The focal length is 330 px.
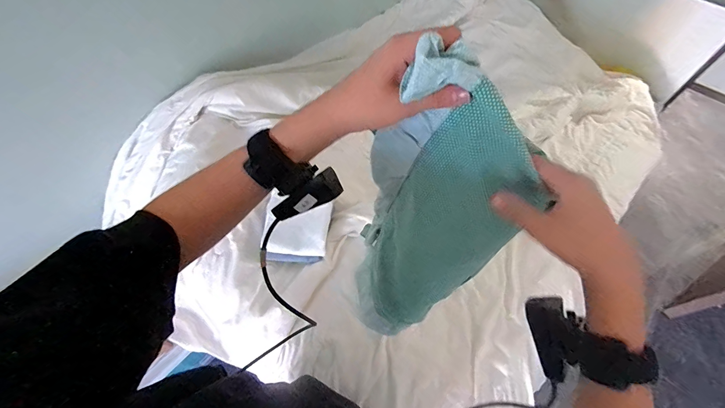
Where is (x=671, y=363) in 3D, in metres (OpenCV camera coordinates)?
(1.250, 0.646, 1.320)

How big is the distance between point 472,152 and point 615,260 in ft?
0.434

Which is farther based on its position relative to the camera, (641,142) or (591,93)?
(591,93)

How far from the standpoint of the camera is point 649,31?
132.7cm

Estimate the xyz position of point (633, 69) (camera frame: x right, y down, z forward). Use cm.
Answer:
(116.4, -57.8, 140.4)

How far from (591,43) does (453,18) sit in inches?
27.09

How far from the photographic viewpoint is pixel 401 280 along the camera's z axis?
1.401ft

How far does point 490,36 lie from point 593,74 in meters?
0.407

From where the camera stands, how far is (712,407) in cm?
123.2

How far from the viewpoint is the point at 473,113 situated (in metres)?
0.254

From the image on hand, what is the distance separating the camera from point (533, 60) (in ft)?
4.168

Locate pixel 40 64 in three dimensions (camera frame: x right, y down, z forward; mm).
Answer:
(-419, -182, 425)

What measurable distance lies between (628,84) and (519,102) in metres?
0.408

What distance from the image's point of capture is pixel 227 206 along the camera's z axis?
30.8 cm

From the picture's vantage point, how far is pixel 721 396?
4.023ft

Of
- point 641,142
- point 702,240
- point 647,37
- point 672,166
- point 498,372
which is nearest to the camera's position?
point 498,372

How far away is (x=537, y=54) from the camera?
1.269 metres

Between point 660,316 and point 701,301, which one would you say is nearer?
point 701,301

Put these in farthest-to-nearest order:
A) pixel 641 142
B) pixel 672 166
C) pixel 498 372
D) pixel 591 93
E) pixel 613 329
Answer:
pixel 672 166, pixel 591 93, pixel 641 142, pixel 498 372, pixel 613 329

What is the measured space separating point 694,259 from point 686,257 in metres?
0.040

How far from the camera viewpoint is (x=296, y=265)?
87.1 centimetres

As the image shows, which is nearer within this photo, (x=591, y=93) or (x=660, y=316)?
(x=591, y=93)

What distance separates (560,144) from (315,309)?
977mm
